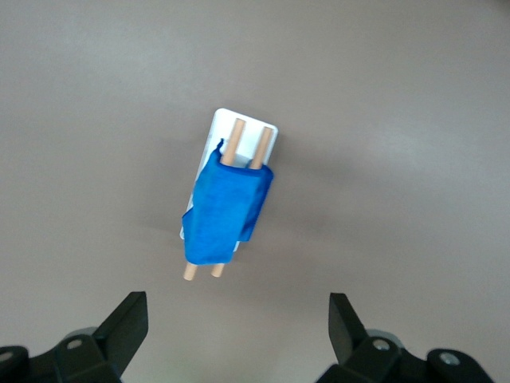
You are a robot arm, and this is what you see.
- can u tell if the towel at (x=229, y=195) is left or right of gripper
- Left
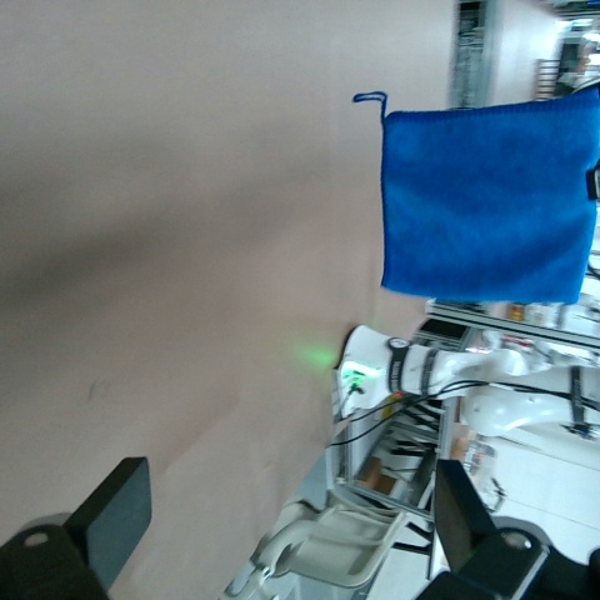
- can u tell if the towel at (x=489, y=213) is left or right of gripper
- Right
